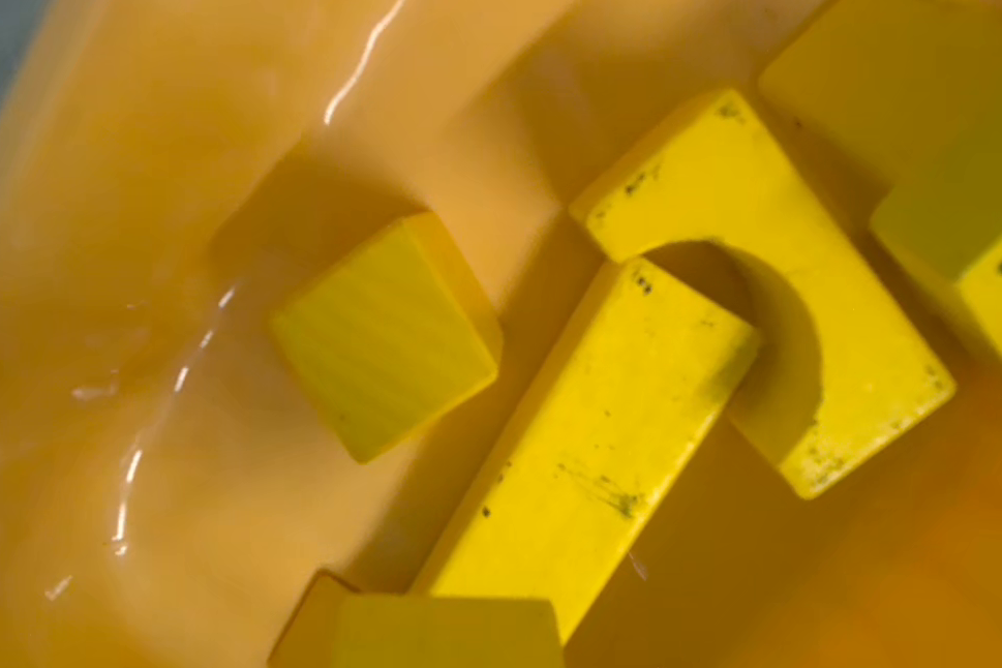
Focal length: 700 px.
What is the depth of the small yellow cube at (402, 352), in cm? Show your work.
True span ≈ 3.0 cm
Opposite edges: (340, 258), (444, 414)
Apparent span = sqrt((444 - 340)^2 + (414 - 258)^2) = 187 px
Distance from the camera = focal length * true span / apparent span = 700 * 3.0 / 187 = 11.2 cm
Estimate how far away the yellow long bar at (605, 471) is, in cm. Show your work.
True span ≈ 3.0 cm
Opposite edges: (514, 416), (658, 503)
Apparent span = sqrt((658 - 514)^2 + (503 - 416)^2) = 168 px
Distance from the camera = focal length * true span / apparent span = 700 * 3.0 / 168 = 12.5 cm
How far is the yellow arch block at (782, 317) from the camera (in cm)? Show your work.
True span ≈ 6.1 cm
Opposite edges: (646, 139), (881, 447)
Apparent span = sqrt((881 - 646)^2 + (447 - 139)^2) = 387 px
Distance from the camera = focal length * true span / apparent span = 700 * 6.1 / 387 = 11.0 cm
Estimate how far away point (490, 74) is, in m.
0.133
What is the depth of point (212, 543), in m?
0.159
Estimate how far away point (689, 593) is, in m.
0.150
